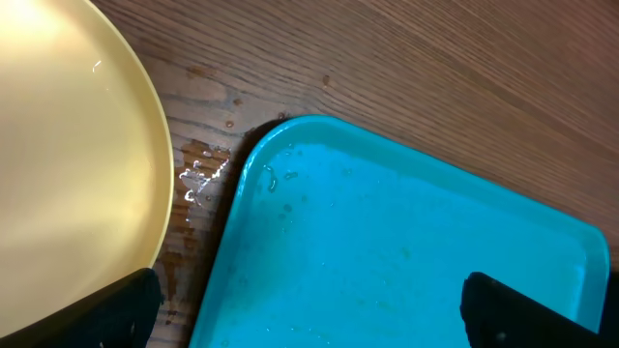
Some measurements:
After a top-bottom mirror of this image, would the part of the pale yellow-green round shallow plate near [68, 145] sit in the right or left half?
left

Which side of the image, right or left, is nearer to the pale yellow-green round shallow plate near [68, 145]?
left

